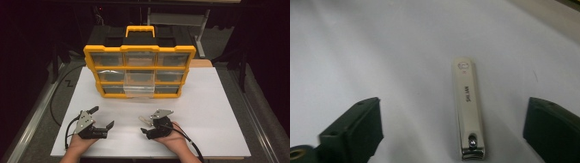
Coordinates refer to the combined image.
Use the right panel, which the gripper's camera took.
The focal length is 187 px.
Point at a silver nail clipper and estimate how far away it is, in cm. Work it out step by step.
Location: (468, 113)
Endpoints: (456, 109), (480, 107)
Span in the image = sqrt((480 - 456)**2 + (109 - 107)**2) = 24 px
True span ~ 1.5 cm
Distance from the camera = focal length * true span / span in the image = 187 * 1.5 / 24 = 11.7 cm
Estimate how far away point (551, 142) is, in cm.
7.4
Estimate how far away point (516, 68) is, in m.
0.132
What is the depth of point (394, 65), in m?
0.142
